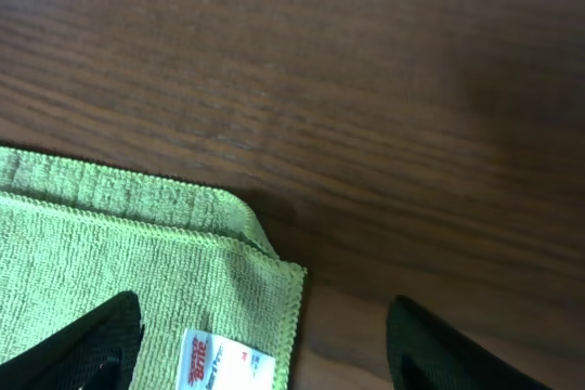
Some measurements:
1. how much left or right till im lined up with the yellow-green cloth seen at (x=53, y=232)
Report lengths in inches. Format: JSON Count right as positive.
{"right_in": -3.5}
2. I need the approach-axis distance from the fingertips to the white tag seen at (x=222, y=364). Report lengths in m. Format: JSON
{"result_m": 0.025}
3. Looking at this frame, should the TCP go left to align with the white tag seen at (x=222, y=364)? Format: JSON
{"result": true}
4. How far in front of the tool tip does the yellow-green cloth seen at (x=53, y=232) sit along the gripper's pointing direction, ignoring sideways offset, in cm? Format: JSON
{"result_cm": 5.7}
